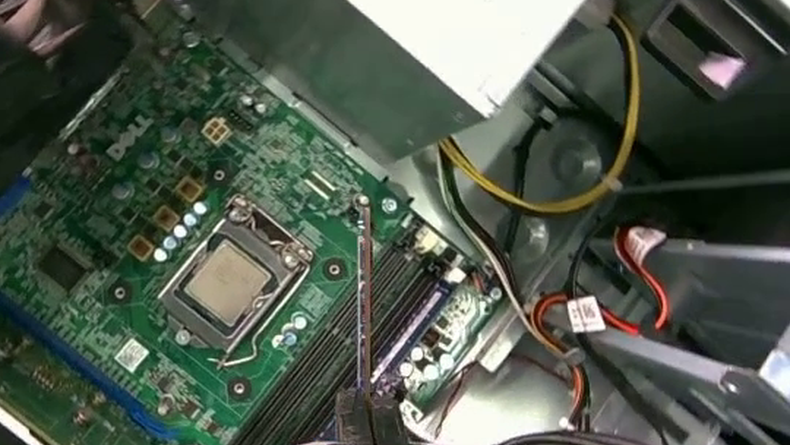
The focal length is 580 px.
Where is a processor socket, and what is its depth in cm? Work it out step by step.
Position in the image: (243, 271)
Opposite edges: (193, 336), (278, 224)
Span in the image = sqrt((278 - 193)**2 + (336 - 224)**2) = 141 px
Real span ~ 6.8 cm
Distance from the camera = focal length * real span / span in the image = 580 * 6.8 / 141 = 28.0 cm
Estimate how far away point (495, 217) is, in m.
0.315
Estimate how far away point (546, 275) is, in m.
0.313
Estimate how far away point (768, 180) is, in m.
0.223
